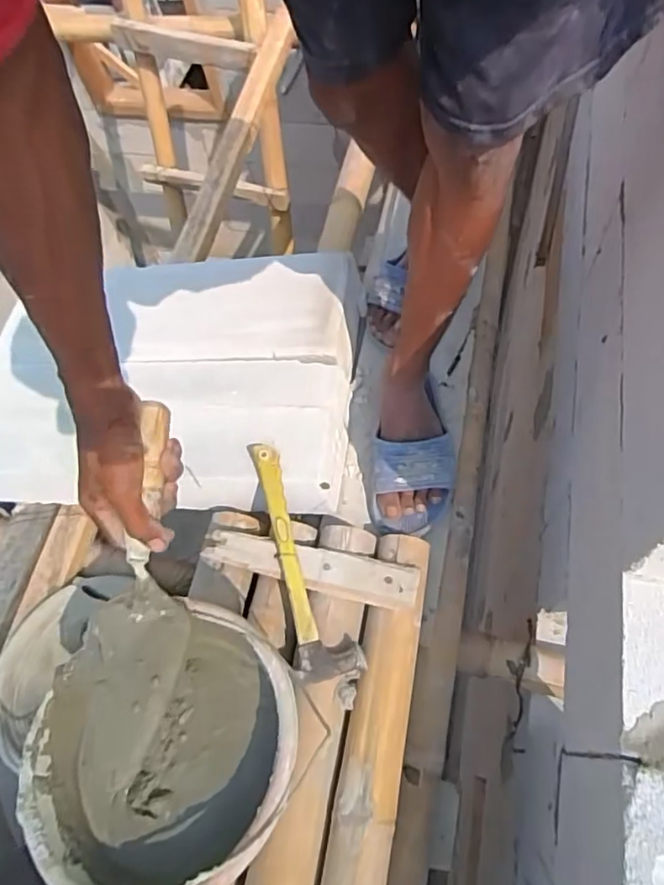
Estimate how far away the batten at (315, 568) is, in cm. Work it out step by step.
Edges: (205, 542), (417, 593)
True size across the view: about 25.9 cm
Size in the image = sqrt((417 - 205)^2 + (593 - 542)^2) = 218 px
Focal length: about 590 px
Distance = focal length * true size / size in the image = 590 * 25.9 / 218 = 70.1 cm
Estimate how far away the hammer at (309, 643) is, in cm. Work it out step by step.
Edges: (268, 445), (320, 683)
True size across the view: about 28.7 cm
Size in the image = sqrt((320 - 268)^2 + (683 - 445)^2) = 244 px
Distance = focal length * true size / size in the image = 590 * 28.7 / 244 = 69.4 cm
